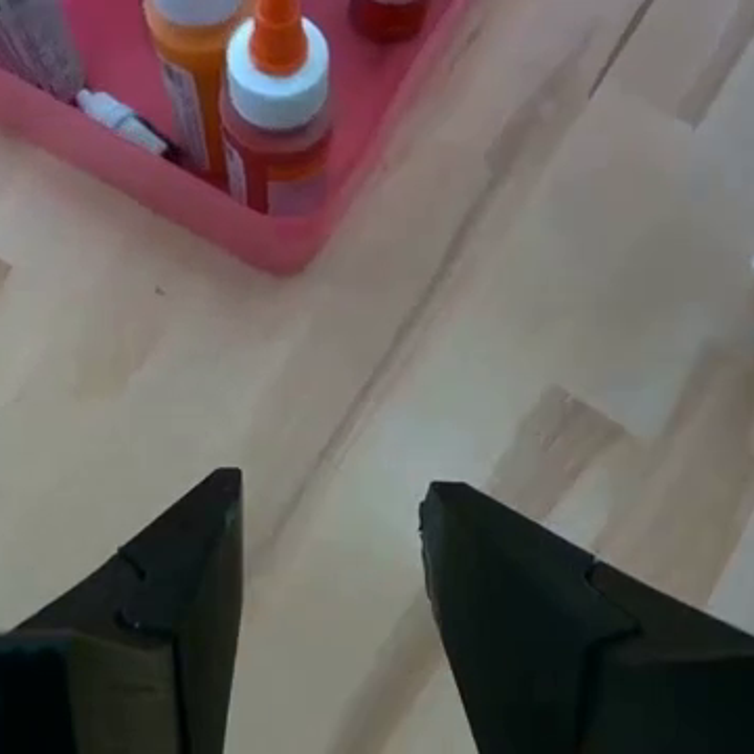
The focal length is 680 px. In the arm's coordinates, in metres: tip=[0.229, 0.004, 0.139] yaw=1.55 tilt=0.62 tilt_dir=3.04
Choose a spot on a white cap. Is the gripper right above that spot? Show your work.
White cap: pixel (279, 103)
Where the gripper would land: (286, 539)
Error right in the picture ≈ -0.008 m
Error up in the picture ≈ 0.105 m
Picture right, in the arm's axes = (cos(yaw), sin(yaw)) = (cos(1.55), sin(1.55)) = (0.021, 1.000)
Picture up, in the arm's axes = (-sin(yaw), cos(yaw)) = (-1.000, 0.021)
Move = error right × picture right + error up × picture up = -0.008 × (0.021, 1.000) + 0.105 × (-1.000, 0.021) = (-0.105, -0.006) m
Goal = tip + move = (0.229, 0.004) + (-0.105, -0.006) = (0.124, -0.002) m
Distance to move = √((-0.105)² + (-0.006)²) = 0.105 m
Lined up (within 0.02 m)? 0.105 ≥ 0.02, so no
